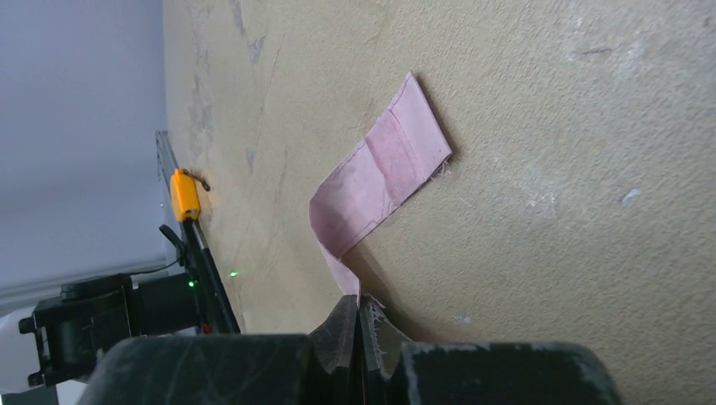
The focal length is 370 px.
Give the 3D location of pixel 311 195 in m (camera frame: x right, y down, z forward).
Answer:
(-0.026, -0.006, 0.183)

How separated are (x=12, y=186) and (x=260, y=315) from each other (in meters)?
0.49

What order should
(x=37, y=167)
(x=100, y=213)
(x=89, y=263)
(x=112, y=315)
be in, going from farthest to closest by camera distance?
(x=89, y=263), (x=100, y=213), (x=37, y=167), (x=112, y=315)

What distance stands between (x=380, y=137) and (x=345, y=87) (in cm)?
3.0

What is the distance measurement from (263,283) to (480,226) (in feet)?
0.67

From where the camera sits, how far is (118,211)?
625 mm

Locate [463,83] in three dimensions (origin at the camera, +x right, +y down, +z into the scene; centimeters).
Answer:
(2.7, -3.4, 9.9)

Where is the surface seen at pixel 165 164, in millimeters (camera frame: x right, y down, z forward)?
(-308, -67, 564)

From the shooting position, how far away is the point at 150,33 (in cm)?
48.1

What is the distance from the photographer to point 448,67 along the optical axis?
0.10 meters

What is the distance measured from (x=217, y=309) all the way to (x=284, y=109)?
271 millimetres

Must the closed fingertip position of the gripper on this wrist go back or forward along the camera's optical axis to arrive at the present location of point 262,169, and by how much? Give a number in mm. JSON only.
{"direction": "forward", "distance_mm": 90}

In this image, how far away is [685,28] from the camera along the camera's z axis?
0.06 m

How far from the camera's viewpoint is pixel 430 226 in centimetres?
11.8

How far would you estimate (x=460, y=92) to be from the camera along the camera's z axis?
0.10 metres

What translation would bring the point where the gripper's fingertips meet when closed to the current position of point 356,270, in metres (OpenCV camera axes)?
(-0.001, -0.009, 0.011)

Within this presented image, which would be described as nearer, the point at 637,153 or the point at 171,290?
the point at 637,153

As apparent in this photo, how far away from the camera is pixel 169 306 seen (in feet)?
1.27

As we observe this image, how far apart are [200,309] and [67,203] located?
353mm

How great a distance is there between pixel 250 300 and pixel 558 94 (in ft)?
0.93

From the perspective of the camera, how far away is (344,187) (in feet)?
0.51

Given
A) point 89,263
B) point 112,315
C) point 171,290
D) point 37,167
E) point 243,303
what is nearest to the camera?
point 243,303

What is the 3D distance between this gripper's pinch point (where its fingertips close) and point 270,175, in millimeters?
112

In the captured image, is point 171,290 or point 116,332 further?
point 171,290

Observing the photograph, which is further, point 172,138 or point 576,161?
point 172,138

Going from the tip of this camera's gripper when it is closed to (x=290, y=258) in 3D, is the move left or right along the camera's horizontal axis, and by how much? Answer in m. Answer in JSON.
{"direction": "left", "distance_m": 0.042}

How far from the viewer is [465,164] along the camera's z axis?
103mm
